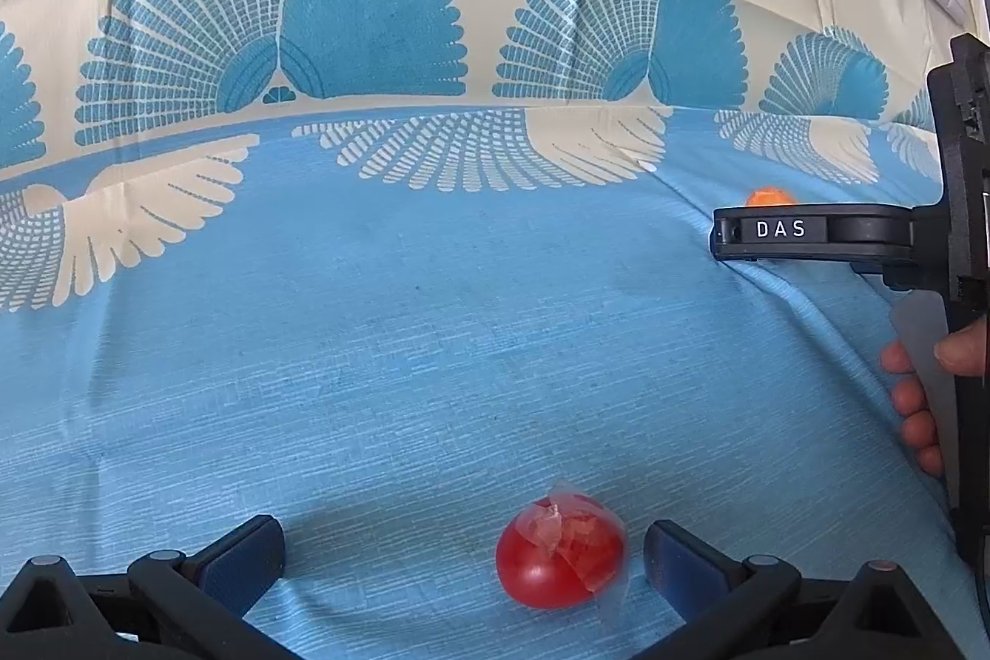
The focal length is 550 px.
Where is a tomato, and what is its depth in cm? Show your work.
Location: (559, 550)
Endpoints: (510, 596), (607, 509)
Apparent size = sqrt((607 - 510)^2 + (596 - 509)^2) = 130 px
Actual size: about 3.2 cm
Depth = focal length * actual size / apparent size = 550 * 3.2 / 130 = 13.5 cm
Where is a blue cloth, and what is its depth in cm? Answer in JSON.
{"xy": [379, 366], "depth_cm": 19.5}
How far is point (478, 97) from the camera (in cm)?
37.5
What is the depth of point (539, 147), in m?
0.332
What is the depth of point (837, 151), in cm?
41.6
